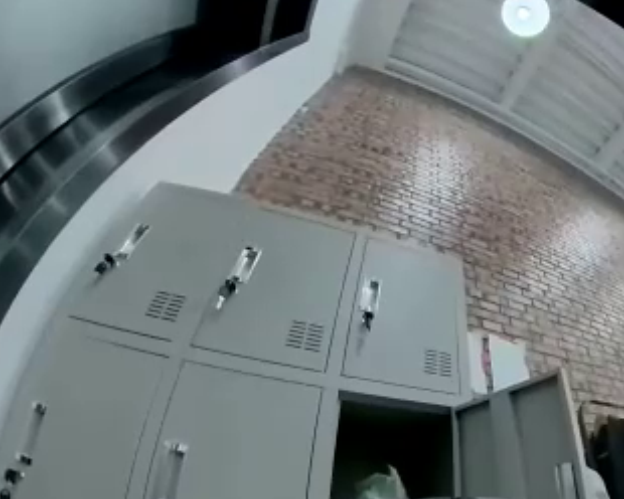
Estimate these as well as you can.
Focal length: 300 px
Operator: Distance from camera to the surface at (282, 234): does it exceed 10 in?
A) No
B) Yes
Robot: B
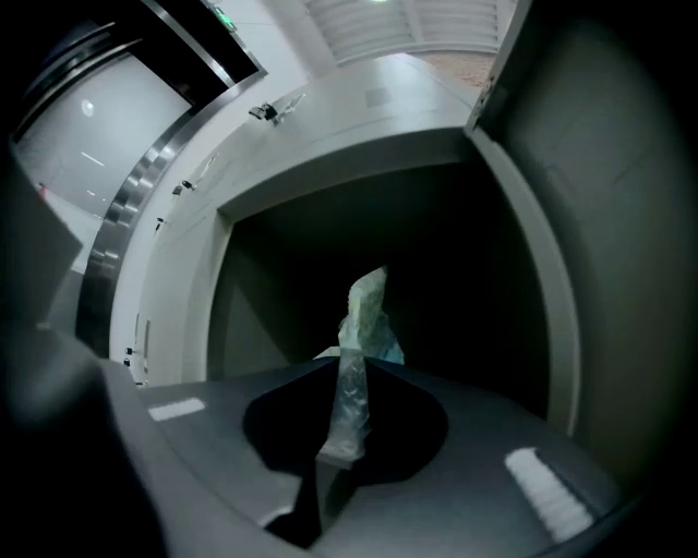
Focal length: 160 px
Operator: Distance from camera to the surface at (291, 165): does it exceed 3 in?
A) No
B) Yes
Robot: B
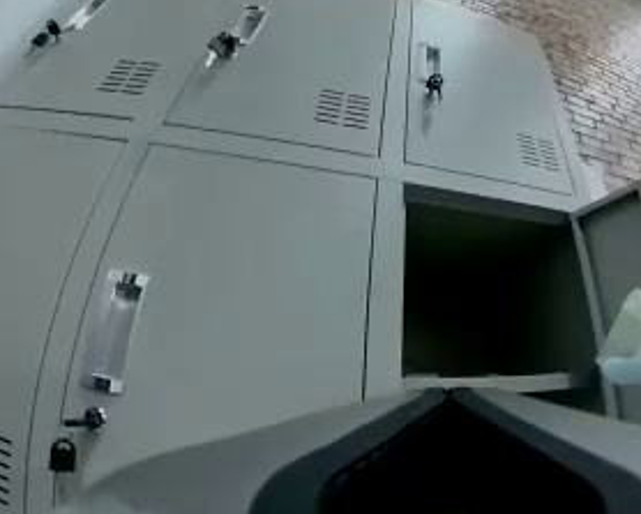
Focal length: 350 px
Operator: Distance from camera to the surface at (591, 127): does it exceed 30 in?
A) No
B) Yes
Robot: B
